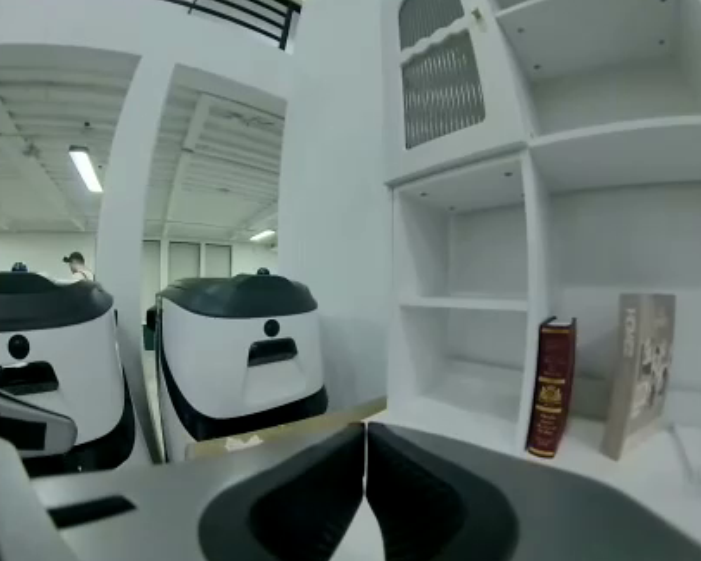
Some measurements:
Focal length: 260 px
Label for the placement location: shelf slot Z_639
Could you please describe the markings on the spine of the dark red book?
The spine has gold-coloured bands, lettering and an emblem.

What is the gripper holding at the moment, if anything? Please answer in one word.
Nothing

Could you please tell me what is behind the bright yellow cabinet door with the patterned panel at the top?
The cabinet door with the patterned panel is white, not yellow, and what is behind it can't be seen clearly.

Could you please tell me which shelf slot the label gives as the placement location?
Shelf slot Z_639

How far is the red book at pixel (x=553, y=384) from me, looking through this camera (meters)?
0.32

